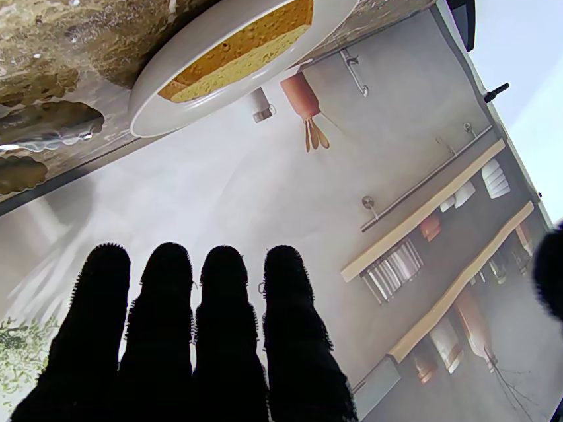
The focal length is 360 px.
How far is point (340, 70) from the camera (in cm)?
88.5
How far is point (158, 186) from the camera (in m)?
0.69
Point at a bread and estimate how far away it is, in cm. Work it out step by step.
Position in the image: (251, 48)
Edge pixels: (169, 100), (312, 9)
Size in the image = √((312 - 169)² + (100 - 9)²) = 169 px
True size ≈ 15.3 cm
Distance = focal length · true size / size in the image = 360 · 15.3 / 169 = 32.6 cm
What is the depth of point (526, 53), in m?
1.22
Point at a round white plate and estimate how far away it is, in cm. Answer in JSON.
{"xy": [210, 32], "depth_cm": 24.8}
